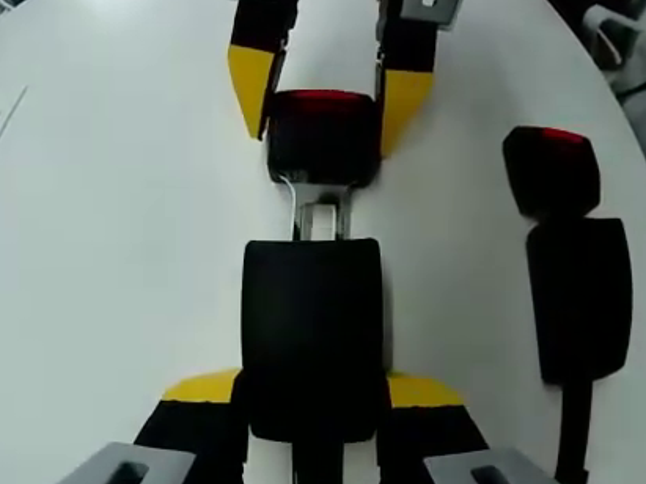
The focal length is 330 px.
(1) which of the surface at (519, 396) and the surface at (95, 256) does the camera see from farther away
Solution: the surface at (95, 256)
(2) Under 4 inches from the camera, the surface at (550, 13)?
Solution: no
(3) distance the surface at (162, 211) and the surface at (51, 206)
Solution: around 3.6 inches
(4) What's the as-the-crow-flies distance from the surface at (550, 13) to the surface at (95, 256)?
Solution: around 17.4 inches
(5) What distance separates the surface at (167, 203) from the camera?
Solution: around 6.2 inches
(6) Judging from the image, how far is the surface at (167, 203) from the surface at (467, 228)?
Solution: around 5.9 inches
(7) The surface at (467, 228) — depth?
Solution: around 5.9 inches
